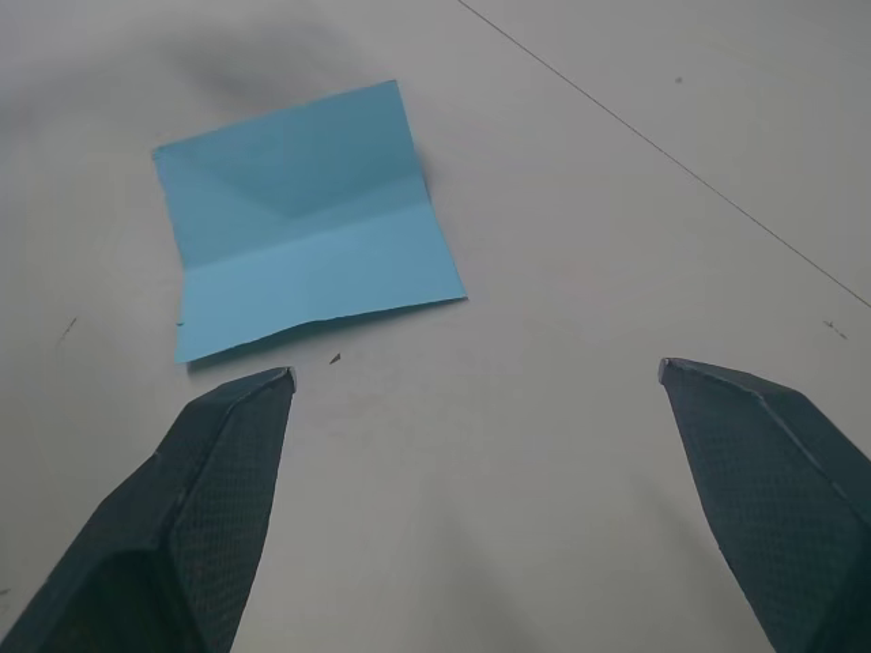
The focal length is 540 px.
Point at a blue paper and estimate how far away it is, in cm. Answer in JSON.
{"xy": [301, 210], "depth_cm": 26.1}
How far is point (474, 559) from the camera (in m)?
0.17
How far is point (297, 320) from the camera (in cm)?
23.1
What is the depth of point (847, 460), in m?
0.06
